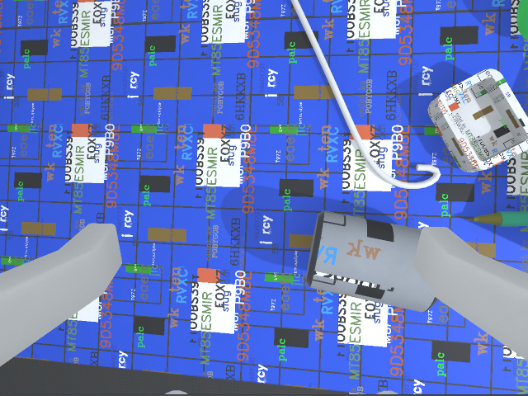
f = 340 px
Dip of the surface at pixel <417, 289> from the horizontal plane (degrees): 19
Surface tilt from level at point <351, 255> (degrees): 7
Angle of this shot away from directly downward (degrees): 8
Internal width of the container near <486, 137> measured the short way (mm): 48
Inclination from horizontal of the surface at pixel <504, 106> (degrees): 90
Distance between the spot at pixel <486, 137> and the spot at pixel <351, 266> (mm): 194
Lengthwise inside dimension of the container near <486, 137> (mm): 69
